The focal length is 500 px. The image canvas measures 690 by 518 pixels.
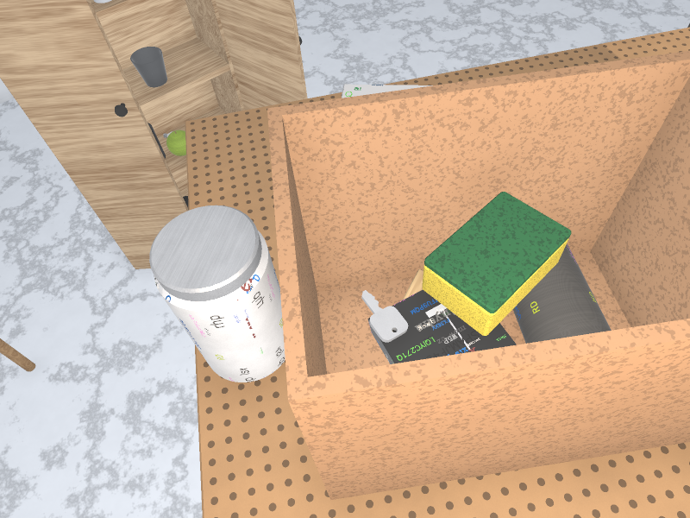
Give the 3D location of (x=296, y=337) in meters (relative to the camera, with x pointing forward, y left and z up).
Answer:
(0.229, 0.022, -0.036)

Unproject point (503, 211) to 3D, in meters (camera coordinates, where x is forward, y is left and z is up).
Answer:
(0.364, -0.116, 0.034)

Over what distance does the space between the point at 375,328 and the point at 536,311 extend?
0.148m

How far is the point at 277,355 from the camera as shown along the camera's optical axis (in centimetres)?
43.6

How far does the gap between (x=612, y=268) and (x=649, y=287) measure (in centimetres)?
5.4

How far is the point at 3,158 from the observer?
202.9cm

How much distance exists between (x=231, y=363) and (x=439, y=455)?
0.184 metres

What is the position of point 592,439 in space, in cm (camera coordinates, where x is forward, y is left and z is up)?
(34.7, -17.3, -12.6)

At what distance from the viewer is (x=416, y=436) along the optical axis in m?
0.281

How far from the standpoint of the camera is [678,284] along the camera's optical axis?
1.266 feet

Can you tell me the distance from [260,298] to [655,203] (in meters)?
0.321

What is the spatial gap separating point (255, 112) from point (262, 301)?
15.32 inches

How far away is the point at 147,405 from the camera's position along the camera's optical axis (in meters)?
1.380

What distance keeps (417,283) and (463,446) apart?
164 mm

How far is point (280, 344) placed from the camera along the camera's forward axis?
0.432 meters

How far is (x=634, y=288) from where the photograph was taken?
0.443m

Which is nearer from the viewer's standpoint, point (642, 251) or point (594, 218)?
point (642, 251)

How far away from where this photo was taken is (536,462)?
382mm

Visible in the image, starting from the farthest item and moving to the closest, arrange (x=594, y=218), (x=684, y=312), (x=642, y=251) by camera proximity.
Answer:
(x=594, y=218) → (x=642, y=251) → (x=684, y=312)

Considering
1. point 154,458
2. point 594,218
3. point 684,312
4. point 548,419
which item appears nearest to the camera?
point 548,419

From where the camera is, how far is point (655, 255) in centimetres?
40.8

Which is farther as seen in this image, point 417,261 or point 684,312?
point 417,261

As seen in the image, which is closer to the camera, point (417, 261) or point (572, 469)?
point (572, 469)
